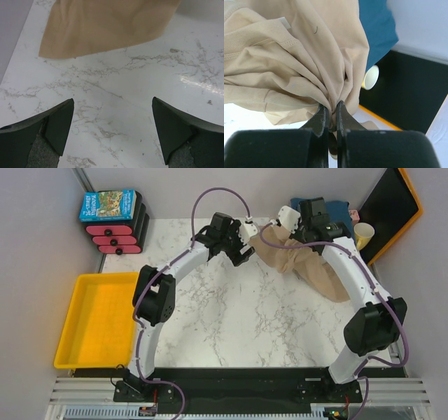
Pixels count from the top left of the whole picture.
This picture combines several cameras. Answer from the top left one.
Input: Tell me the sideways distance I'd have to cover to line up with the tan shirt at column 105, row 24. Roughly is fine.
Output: Approximately 15 millimetres to the left.
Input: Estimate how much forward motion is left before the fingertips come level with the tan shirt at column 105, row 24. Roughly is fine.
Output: 173 millimetres from the fingertips.
